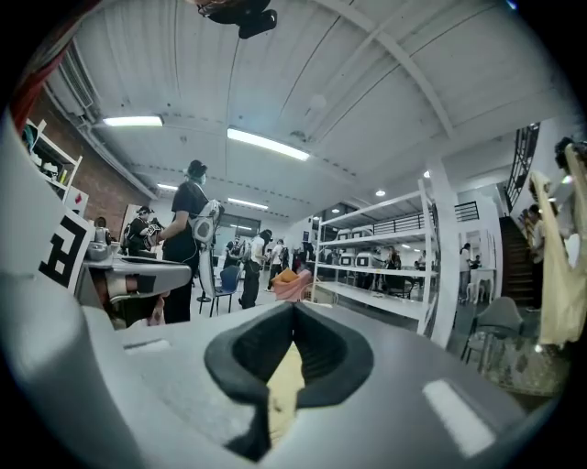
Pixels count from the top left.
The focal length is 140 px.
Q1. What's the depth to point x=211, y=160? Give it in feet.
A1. 8.7 feet

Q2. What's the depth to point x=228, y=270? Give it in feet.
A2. 7.4 feet

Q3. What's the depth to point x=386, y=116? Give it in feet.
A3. 4.3 feet

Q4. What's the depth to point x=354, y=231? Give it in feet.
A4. 7.6 feet

